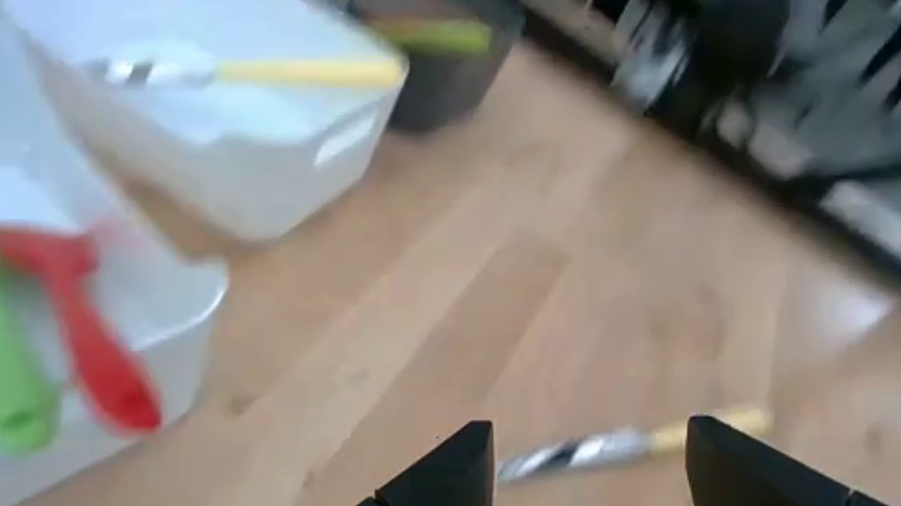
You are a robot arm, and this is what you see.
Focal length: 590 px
The distance from the camera to the red utensil seen at (53,256) comes out to 0.244 meters.
Measured from the fingertips, the pale yellow handle seen at (377,73) is 0.337 meters away.
The green utensil seen at (11,395) lies roughly 0.152 meters from the fingertips.
Lining the jaws up with the red utensil seen at (53,256) requires a translation of 0.210 meters left and 0.003 meters up.
